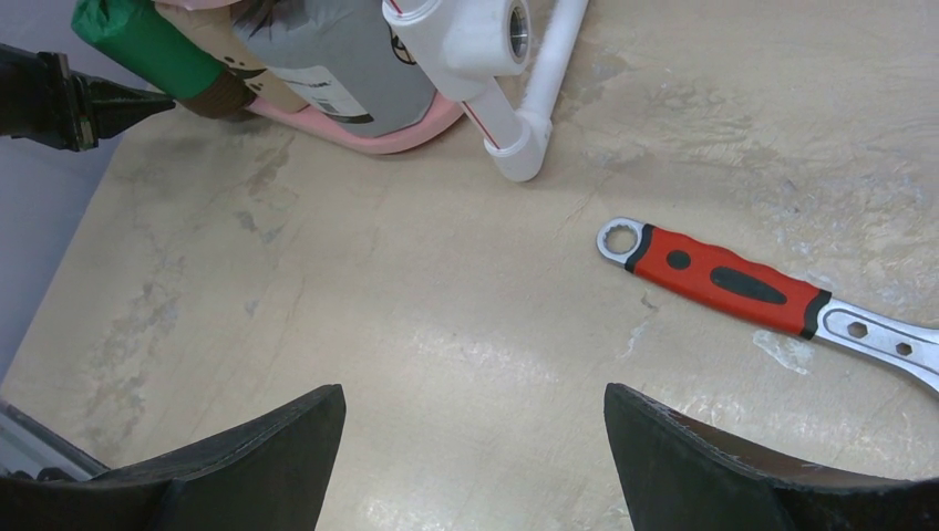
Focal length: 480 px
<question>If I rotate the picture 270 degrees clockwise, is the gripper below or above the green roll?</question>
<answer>above</answer>
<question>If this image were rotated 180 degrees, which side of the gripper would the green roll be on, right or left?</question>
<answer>right</answer>
